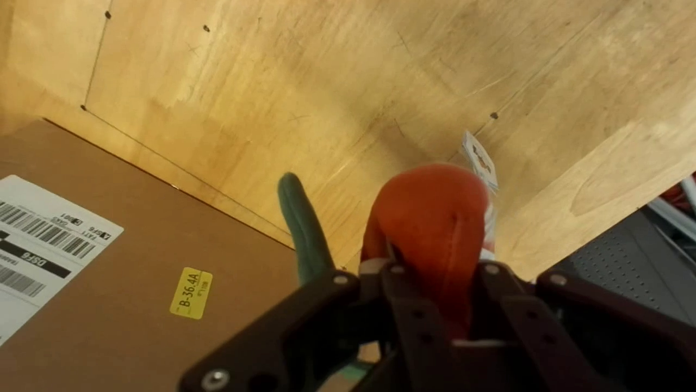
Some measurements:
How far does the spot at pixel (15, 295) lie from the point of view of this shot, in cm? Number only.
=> 27.0
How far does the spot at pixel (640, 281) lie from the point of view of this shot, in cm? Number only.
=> 94.2
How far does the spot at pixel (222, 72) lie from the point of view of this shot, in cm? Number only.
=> 34.2
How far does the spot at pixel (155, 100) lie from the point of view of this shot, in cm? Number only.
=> 36.9
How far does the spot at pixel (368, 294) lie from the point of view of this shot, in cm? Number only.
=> 12.3
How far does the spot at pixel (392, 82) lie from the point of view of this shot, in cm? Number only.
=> 32.0
